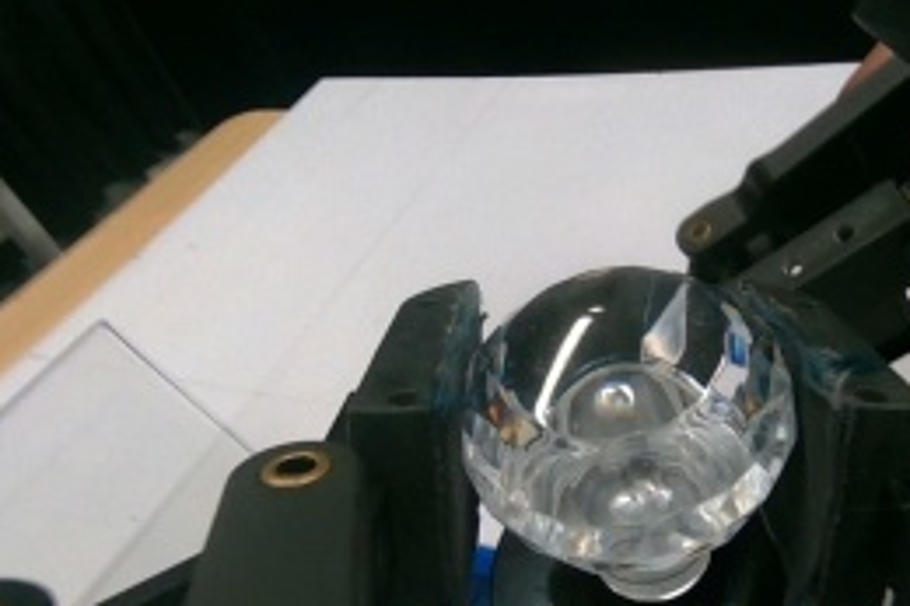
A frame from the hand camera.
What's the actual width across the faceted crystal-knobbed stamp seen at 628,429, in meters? approximately 0.037 meters
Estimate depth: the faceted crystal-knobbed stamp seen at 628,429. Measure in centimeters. approximately 8.7 centimeters
